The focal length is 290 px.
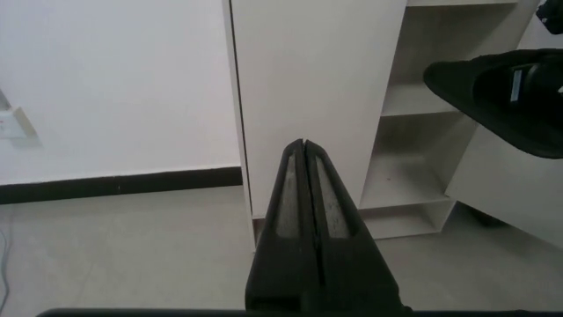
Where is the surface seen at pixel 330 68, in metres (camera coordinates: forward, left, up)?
(0.398, -0.069, 0.128)

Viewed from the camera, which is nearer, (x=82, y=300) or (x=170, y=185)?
(x=82, y=300)

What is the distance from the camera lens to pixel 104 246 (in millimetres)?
656

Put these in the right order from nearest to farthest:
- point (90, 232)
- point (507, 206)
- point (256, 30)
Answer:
point (256, 30) < point (507, 206) < point (90, 232)

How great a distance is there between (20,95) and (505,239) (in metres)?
1.143

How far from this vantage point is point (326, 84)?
411mm

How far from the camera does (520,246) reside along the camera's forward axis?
2.203 ft

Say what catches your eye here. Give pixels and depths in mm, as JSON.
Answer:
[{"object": "grey floor", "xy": [131, 255], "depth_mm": 642}]

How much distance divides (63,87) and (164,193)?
1.074ft

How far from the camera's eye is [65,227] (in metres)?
0.689

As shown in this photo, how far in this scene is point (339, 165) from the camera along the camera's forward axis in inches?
19.95

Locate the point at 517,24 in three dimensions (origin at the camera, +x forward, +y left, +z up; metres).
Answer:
(0.428, -0.358, 0.205)

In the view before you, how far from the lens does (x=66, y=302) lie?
1.859 ft

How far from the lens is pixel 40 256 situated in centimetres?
63.9

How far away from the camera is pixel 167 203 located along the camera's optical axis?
2.425 ft

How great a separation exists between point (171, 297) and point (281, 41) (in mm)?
532

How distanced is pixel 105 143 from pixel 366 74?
0.610 meters

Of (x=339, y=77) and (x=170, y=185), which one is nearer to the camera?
(x=339, y=77)
